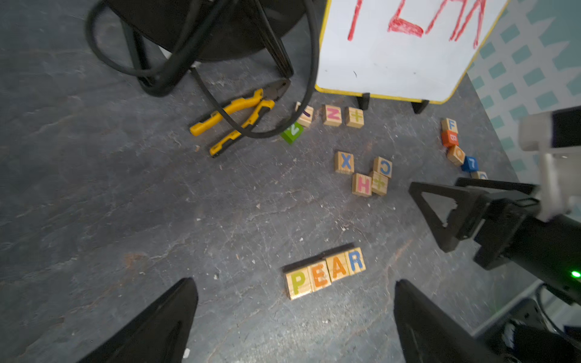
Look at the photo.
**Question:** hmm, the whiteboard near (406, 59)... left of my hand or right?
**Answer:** Right, no doubt.

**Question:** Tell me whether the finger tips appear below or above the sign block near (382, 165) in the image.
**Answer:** In the image, the finger tips are below the sign block near (382, 165).

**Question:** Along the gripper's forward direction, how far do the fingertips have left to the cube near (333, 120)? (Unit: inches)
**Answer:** 11.5 in forward.

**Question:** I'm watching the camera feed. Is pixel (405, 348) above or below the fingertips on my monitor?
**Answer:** In the photo, pixel (405, 348) is below the fingertips.

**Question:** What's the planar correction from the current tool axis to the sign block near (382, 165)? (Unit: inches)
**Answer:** The gripper should go 6.2 in to the right and 2.3 in down.

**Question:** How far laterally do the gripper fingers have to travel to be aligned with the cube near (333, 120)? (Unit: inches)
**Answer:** Approximately 2.8 in to the right.

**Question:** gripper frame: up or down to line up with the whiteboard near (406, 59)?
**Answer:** You'd move up.

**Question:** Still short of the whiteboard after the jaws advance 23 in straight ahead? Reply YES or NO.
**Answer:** NO

